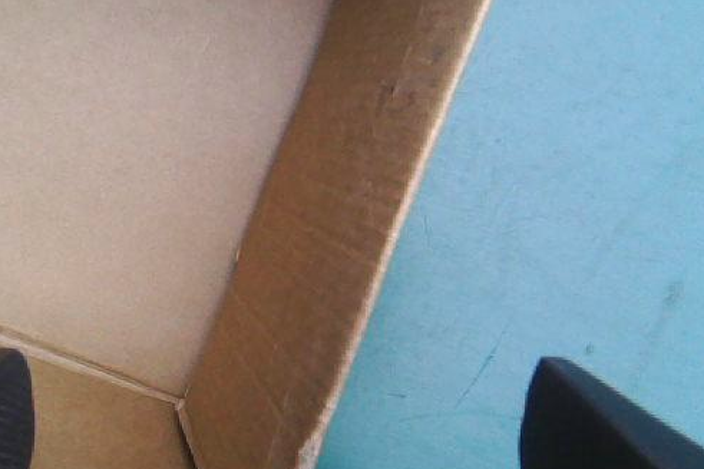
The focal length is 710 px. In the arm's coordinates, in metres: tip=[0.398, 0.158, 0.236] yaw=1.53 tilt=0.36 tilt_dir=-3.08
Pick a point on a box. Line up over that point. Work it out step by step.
Box: at (124, 141)
Spot straight below the gripper: (283, 334)
Offset right in the picture: about -0.062 m
Offset up in the picture: about 0.060 m
Picture right, in the arm's axes = (cos(yaw), sin(yaw)) = (cos(1.53), sin(1.53)) = (0.041, 0.999)
Picture up, in the arm's axes = (-sin(yaw), cos(yaw)) = (-0.999, 0.041)
Move = offset right * picture right + offset up * picture up = -0.062 * (0.041, 0.999) + 0.060 * (-0.999, 0.041) = (-0.062, -0.059) m
Target = tip + move = (0.398, 0.158) + (-0.062, -0.059) = (0.336, 0.099) m
Distance to move = sqrt((-0.062)^2 + (-0.059)^2) = 0.086 m
Already lined up (within 0.02 m)? 0.086 >= 0.02, so no
